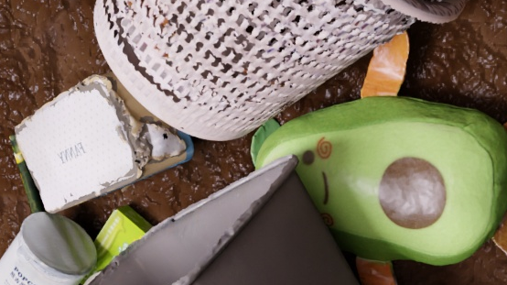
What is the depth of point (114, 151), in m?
0.65
